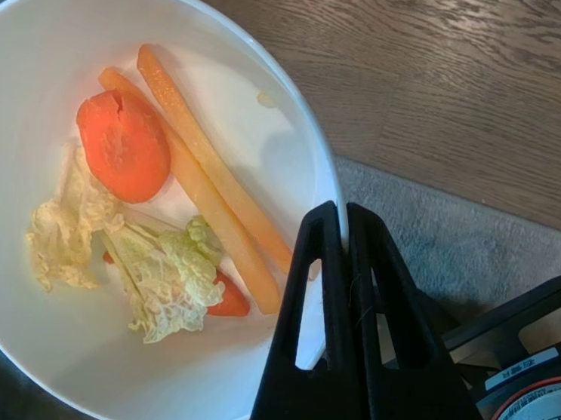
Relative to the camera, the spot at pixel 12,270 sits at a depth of 15.4 cm.
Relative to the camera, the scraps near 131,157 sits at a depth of 15.6 cm.
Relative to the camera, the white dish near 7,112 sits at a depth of 14.5 cm.
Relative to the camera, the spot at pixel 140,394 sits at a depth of 14.8 cm.
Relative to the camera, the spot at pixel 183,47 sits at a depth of 14.3 cm.
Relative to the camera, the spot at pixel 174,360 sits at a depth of 15.9 cm.
